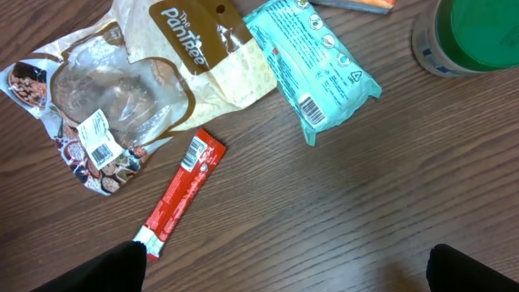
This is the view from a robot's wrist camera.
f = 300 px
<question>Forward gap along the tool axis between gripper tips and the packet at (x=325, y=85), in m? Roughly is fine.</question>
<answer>approximately 0.18 metres</answer>
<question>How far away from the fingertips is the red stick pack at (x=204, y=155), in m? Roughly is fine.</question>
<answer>approximately 0.21 metres</answer>
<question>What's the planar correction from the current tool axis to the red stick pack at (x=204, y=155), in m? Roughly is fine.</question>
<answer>left by 0.08 metres / down by 0.05 metres</answer>
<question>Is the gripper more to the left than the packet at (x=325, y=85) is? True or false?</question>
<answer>true</answer>
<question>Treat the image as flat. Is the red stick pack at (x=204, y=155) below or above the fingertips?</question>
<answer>above</answer>
